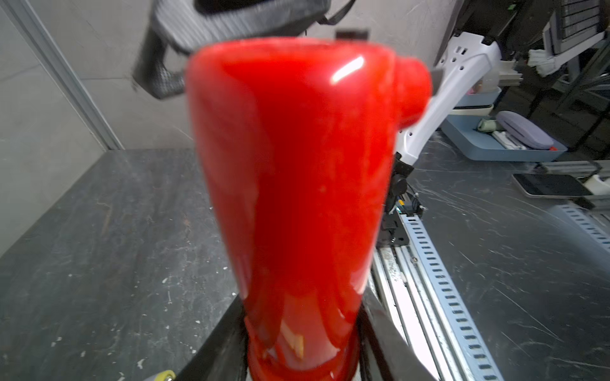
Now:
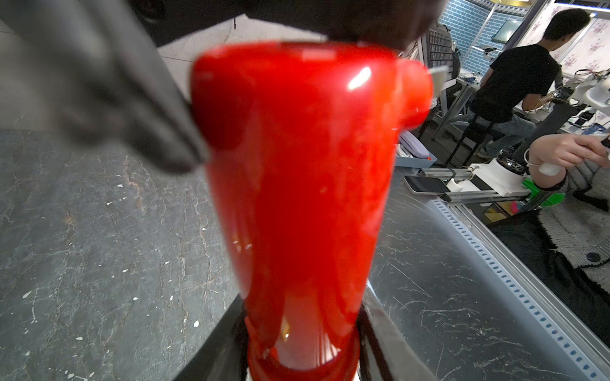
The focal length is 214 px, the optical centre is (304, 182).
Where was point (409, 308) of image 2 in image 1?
[527, 351]
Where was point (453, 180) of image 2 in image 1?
[596, 177]
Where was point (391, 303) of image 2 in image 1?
[498, 339]
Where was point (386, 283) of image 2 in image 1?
[490, 313]
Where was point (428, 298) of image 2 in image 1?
[557, 342]
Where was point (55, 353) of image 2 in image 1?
[185, 329]
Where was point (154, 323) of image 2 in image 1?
hidden
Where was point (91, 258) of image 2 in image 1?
[203, 255]
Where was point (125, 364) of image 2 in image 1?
hidden
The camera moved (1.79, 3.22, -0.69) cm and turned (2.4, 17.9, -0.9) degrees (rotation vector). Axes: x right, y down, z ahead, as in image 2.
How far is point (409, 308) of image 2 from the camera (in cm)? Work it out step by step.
Same point in image 1: (527, 351)
Lens distortion: small, but non-square pixels can throw off triangulation
Estimated depth ≈ 39.6 cm
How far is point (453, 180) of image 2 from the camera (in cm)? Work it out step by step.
Same point in image 1: (596, 177)
Lens distortion: small
Corrected for the turn = (596, 177) rotated by (-2.4, -17.9, 0.9) degrees = (459, 189)
Parallax in y = 189 − 180 = 9 px, too small to triangulate
Estimated depth ≈ 75.1 cm
